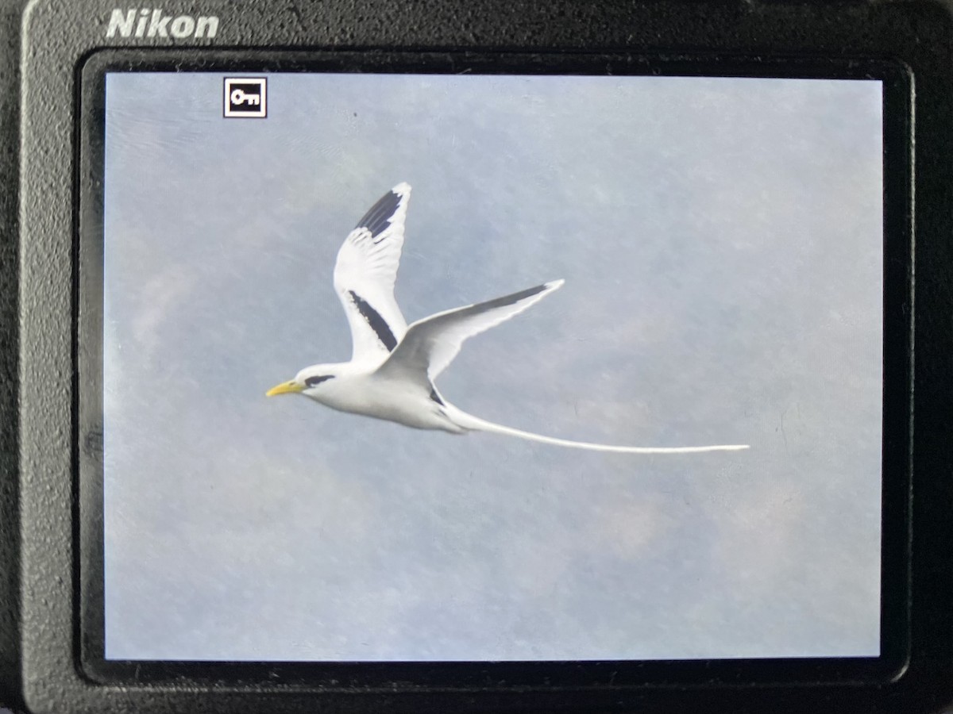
* **the screen bezel observed depth:** 11.1 centimetres
* **the screen bezel breadth:** 7.0 centimetres
